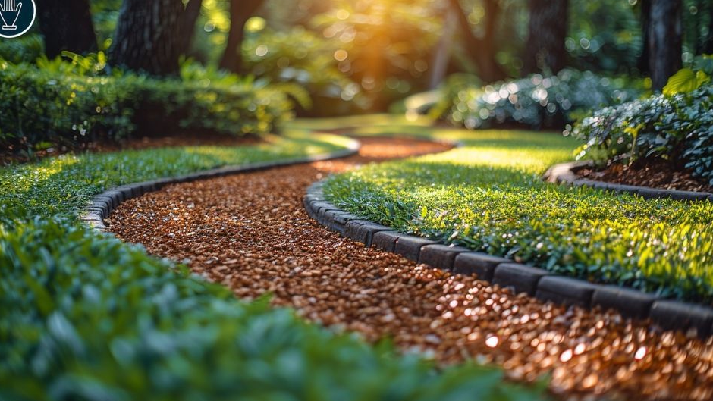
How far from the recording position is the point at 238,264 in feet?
11.3

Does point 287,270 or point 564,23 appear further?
point 564,23

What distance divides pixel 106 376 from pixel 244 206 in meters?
3.71

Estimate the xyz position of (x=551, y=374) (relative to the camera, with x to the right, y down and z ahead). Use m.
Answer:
(0.71, 0.63, 2.24)

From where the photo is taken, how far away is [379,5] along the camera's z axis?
25.5 m

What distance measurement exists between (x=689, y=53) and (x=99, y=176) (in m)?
11.7

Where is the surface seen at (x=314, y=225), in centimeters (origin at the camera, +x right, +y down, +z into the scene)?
(-31, 18, 449)

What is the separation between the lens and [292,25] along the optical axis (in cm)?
3237

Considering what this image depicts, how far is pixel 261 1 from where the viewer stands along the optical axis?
1292 cm

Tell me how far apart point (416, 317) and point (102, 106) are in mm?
5706

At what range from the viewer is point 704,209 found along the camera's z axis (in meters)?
4.04

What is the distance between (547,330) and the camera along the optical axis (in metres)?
2.64

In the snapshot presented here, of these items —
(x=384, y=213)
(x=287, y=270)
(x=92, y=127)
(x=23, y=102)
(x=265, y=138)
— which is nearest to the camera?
(x=287, y=270)

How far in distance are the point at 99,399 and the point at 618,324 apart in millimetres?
2112

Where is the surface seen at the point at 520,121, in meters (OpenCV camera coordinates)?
(3.48, -1.67, 12.99)

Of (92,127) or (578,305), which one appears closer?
(578,305)

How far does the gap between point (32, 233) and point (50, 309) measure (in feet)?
3.68

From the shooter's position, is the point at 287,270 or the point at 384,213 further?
the point at 384,213

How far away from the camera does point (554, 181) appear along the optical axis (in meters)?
5.44

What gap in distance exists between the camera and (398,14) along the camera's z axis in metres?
25.3

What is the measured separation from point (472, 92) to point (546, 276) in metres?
12.0

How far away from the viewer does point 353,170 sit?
6446 mm

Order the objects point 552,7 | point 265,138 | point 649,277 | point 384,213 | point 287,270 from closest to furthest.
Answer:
point 649,277, point 287,270, point 384,213, point 265,138, point 552,7
